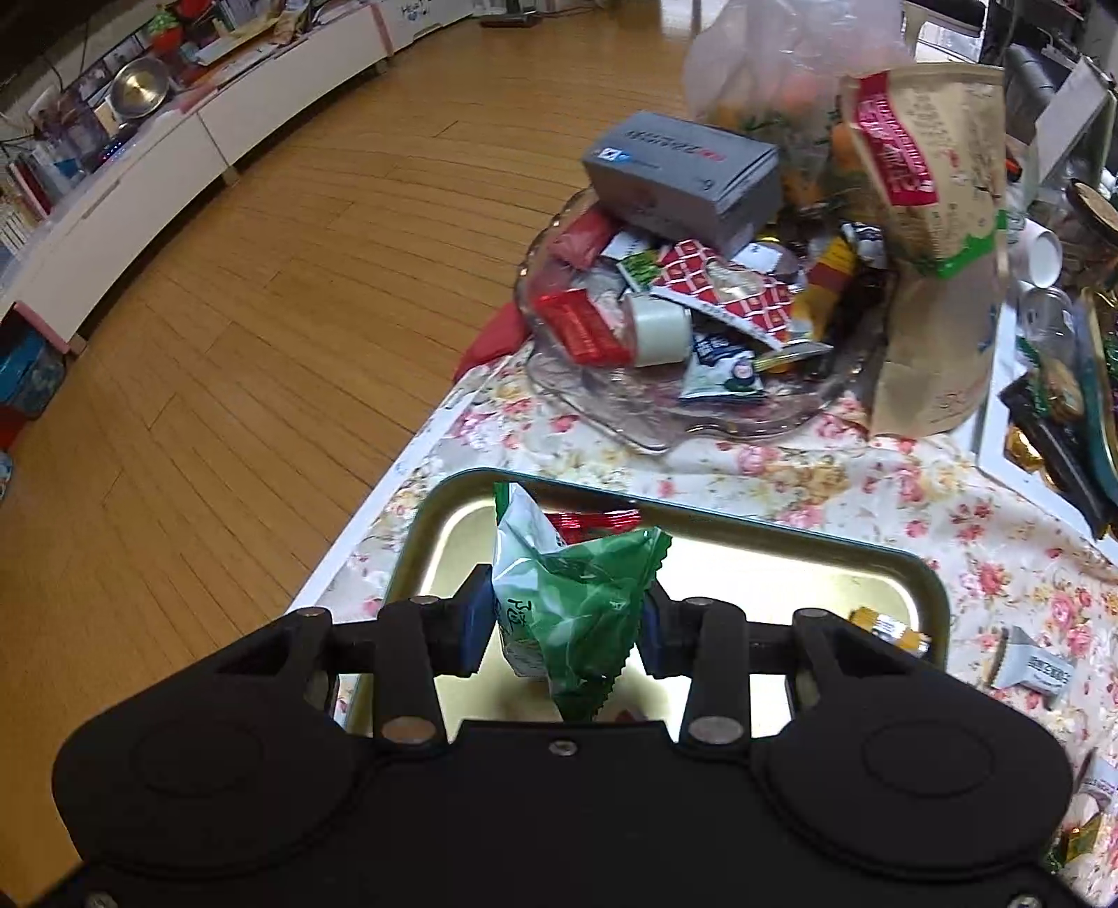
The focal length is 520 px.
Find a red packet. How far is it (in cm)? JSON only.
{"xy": [594, 522], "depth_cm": 26.5}
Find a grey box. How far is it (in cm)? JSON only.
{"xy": [682, 172], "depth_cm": 28.1}
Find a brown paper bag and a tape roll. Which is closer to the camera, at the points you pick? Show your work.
Brown paper bag: at (930, 245), depth ≈ 19.7 cm
Tape roll: at (661, 329), depth ≈ 28.9 cm
Depths: 19.7 < 28.9
Closer to the camera: brown paper bag
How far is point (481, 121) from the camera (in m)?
1.074
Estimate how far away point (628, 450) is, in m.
0.292
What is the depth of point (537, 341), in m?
0.316
